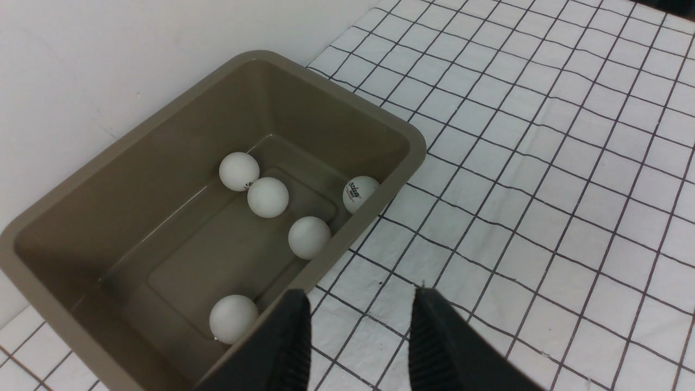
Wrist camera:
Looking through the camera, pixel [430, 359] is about 94 mm away.
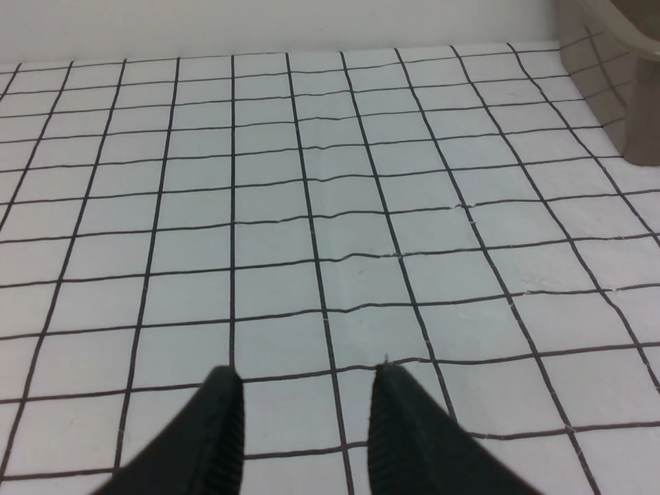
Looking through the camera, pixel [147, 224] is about 378 mm away.
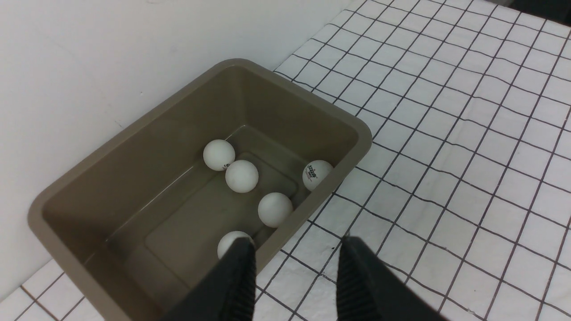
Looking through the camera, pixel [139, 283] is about 438 mm away.
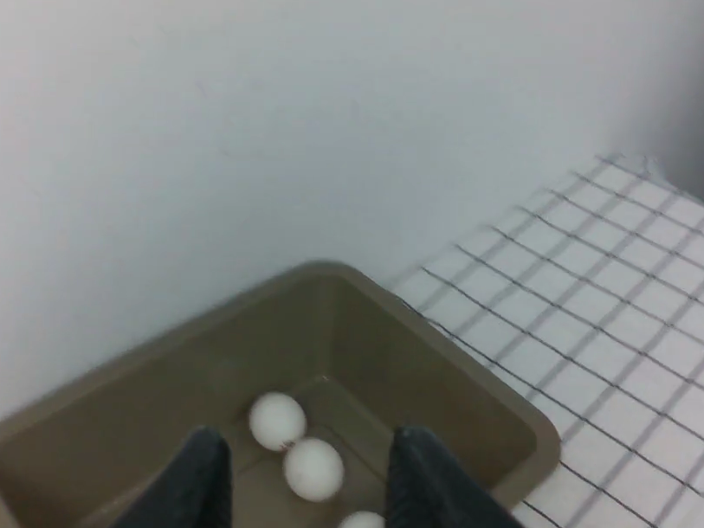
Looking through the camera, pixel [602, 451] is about 591 mm away.
